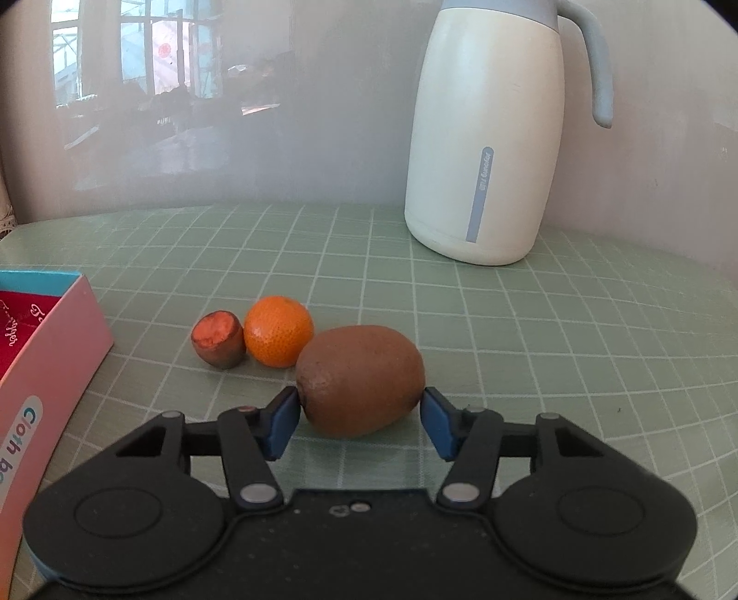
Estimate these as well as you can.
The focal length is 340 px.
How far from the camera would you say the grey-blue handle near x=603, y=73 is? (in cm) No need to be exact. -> Approximately 17 centimeters.
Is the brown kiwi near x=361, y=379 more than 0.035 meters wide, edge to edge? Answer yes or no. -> Yes.
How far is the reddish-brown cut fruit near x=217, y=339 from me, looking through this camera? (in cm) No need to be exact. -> Approximately 17 centimeters.
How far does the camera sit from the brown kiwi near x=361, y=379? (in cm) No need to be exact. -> Approximately 14 centimeters.
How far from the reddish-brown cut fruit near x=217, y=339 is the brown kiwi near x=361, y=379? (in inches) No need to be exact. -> Approximately 3 inches.
